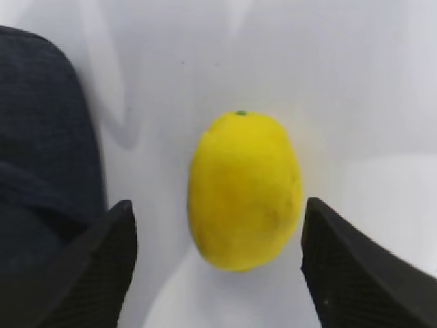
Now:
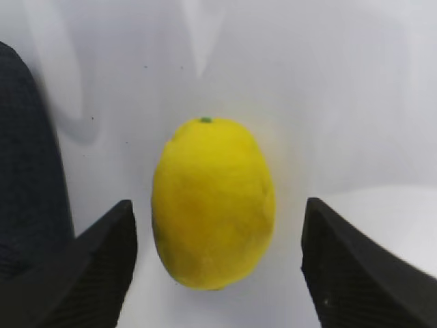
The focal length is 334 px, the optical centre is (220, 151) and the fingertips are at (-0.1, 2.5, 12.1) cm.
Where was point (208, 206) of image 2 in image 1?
[241, 193]
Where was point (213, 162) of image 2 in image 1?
[247, 153]
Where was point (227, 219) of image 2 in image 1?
[257, 204]
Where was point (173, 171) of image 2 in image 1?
[209, 160]
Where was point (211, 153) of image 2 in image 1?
[246, 144]
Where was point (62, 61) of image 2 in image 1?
[107, 60]
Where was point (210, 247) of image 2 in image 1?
[240, 230]
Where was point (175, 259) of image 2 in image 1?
[206, 240]
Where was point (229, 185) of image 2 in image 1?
[261, 173]
